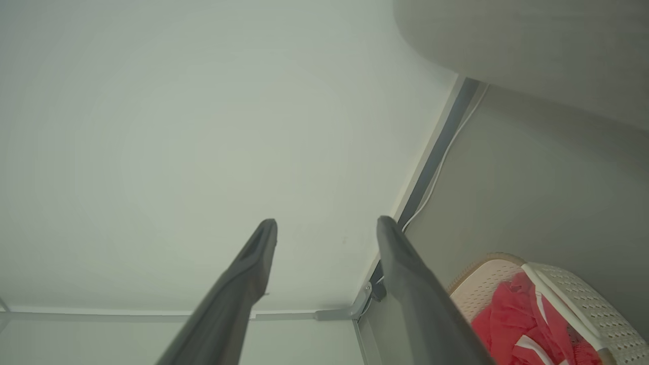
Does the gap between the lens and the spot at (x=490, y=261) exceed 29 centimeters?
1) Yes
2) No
1

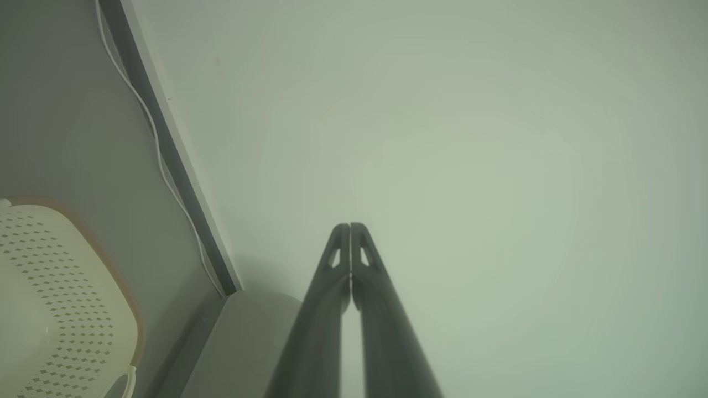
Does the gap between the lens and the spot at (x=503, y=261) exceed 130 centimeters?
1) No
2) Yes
1

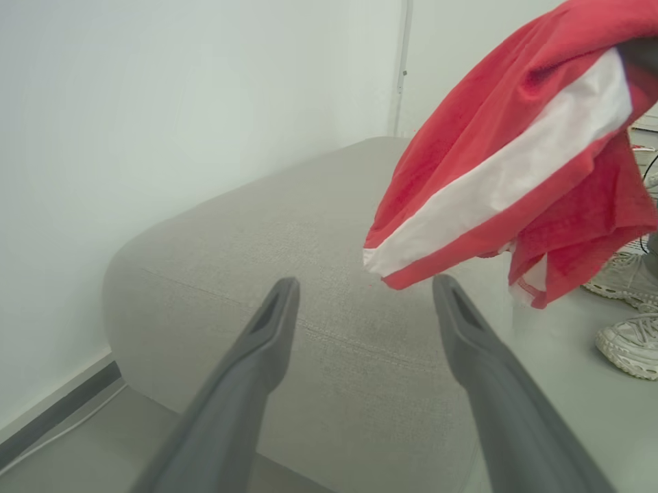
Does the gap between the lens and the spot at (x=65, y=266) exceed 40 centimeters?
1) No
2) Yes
2

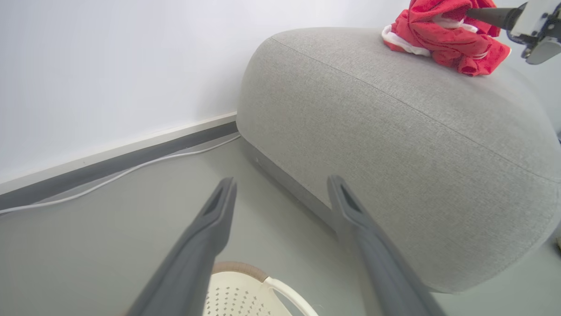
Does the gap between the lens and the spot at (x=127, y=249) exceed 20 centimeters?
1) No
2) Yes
2

